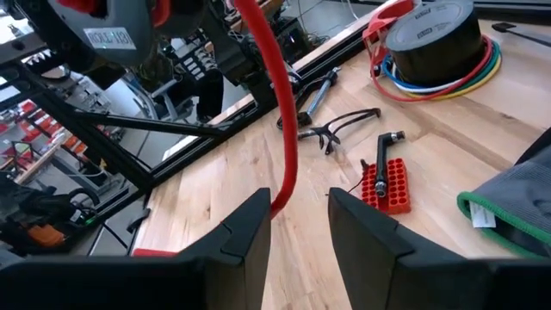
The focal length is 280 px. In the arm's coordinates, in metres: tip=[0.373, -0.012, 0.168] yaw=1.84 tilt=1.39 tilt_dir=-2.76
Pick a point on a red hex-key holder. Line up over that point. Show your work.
Red hex-key holder: pixel (397, 183)
Going straight down, the gripper lands: below the picture
Gap right in the picture ~ 0.040 m
Gap up in the picture ~ 0.142 m
Picture right, in the arm's axes = (cos(yaw), sin(yaw)) = (cos(1.84), sin(1.84)) = (-0.266, 0.964)
Picture up, in the arm's axes = (-sin(yaw), cos(yaw)) = (-0.964, -0.266)
Move = gap right * picture right + gap up * picture up = 0.040 * (-0.266, 0.964) + 0.142 * (-0.964, -0.266) = (-0.148, 0.001) m
Target = tip + move = (0.373, -0.012) + (-0.148, 0.001) = (0.225, -0.011) m
Distance to move = sqrt((-0.148)**2 + 0.001**2) = 0.148 m
Lined up already (within 0.02 m)? 0.148 >= 0.02, so no
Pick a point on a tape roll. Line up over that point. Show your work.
Tape roll: pixel (430, 39)
Going straight down, the gripper lands: below the picture
Gap right in the picture ~ 0.157 m
Gap up in the picture ~ 0.279 m
Picture right, in the arm's axes = (cos(yaw), sin(yaw)) = (cos(1.84), sin(1.84)) = (-0.266, 0.964)
Picture up, in the arm's axes = (-sin(yaw), cos(yaw)) = (-0.964, -0.266)
Move = gap right * picture right + gap up * picture up = 0.157 * (-0.266, 0.964) + 0.279 * (-0.964, -0.266) = (-0.311, 0.077) m
Target = tip + move = (0.373, -0.012) + (-0.311, 0.077) = (0.062, 0.065) m
Distance to move = sqrt((-0.311)**2 + 0.077**2) = 0.320 m
Lined up already (within 0.02 m)? 0.320 >= 0.02, so no
